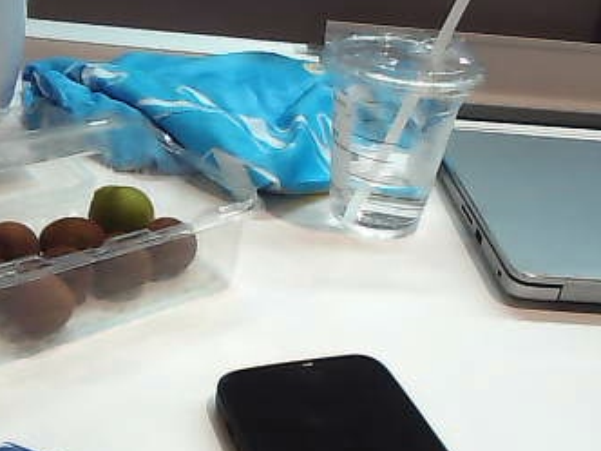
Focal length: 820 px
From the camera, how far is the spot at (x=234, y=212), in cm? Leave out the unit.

40.6

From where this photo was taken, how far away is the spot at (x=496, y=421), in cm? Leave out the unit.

36.8

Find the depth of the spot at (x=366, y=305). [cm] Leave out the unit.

44.1

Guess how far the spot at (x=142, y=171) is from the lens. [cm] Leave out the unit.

55.4

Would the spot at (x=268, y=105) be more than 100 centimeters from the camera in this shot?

no

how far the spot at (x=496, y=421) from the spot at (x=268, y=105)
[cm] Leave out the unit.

33.3

